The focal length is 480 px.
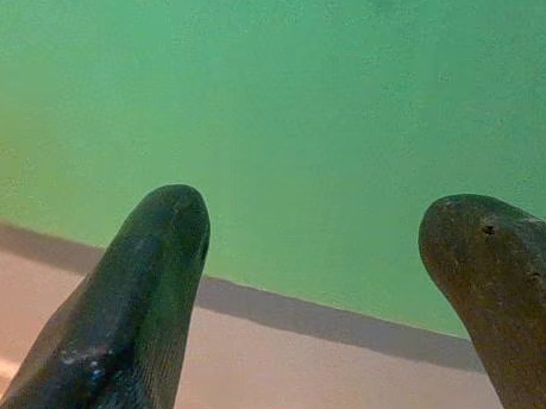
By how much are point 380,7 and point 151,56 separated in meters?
0.143

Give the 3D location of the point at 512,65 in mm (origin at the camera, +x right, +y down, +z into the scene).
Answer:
(120, -70, 236)

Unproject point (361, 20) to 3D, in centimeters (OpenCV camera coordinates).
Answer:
(4.6, -9.6, 24.6)

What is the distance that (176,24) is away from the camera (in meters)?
0.281

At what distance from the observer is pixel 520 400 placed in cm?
7.4

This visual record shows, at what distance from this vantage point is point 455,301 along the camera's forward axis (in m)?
0.093

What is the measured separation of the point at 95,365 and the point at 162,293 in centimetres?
1.5

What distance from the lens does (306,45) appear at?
0.866 ft

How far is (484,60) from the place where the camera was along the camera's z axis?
0.782ft

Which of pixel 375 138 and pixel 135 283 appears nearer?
pixel 135 283

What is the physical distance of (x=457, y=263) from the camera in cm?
8.9

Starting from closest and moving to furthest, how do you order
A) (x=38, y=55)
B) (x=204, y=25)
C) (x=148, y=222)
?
1. (x=148, y=222)
2. (x=204, y=25)
3. (x=38, y=55)

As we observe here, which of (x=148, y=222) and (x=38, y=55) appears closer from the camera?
(x=148, y=222)

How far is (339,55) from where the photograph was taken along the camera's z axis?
0.261m

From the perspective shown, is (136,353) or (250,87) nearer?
(136,353)

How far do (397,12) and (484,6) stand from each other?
0.041 m

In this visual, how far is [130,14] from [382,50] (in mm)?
151

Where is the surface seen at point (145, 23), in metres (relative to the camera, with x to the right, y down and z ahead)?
(-0.076, -0.109, 0.287)

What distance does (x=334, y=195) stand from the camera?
318 mm

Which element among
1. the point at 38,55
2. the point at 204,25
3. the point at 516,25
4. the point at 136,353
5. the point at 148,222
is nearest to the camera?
the point at 136,353

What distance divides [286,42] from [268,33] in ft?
0.036

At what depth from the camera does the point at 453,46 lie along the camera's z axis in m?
0.240

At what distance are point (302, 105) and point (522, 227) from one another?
0.223 m
